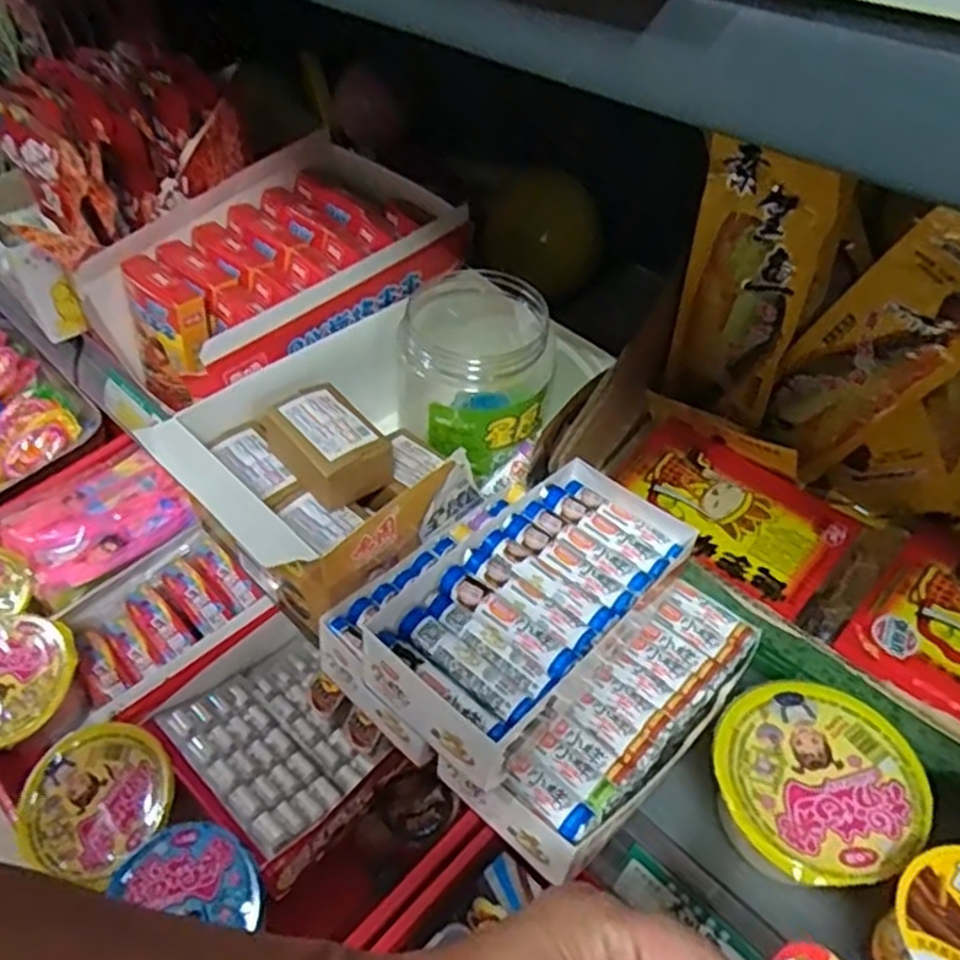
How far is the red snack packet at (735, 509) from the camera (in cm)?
51.5
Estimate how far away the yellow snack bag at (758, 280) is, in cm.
49.2
